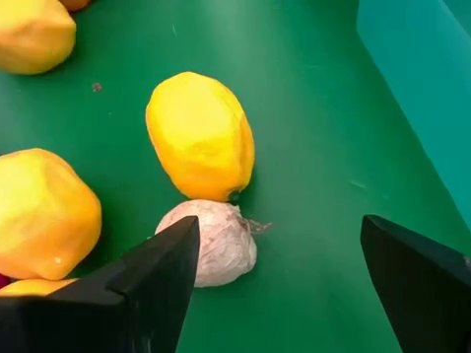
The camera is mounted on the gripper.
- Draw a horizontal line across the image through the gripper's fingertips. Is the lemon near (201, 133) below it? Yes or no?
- No.
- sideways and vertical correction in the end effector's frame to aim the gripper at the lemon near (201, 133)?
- In the tool frame, pointing the fingers straight at the lemon near (201, 133) calls for a shift of 0.032 m left and 0.023 m up.
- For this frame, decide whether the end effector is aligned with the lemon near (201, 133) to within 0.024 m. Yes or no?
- No
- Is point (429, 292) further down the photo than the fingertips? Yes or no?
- Yes.
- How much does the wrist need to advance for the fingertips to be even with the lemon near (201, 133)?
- Along the gripper's pointing direction, the lemon near (201, 133) lies ahead of the fingertips by 0.050 m.
